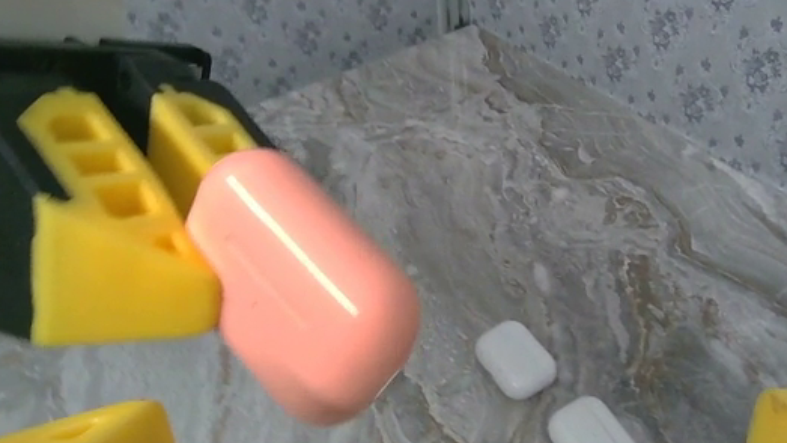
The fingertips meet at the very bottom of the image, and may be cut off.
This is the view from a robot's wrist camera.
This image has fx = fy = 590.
**Are my fingertips within 20 millimetres of the pink case seen at (321, 312)? Reply YES or NO.**
NO

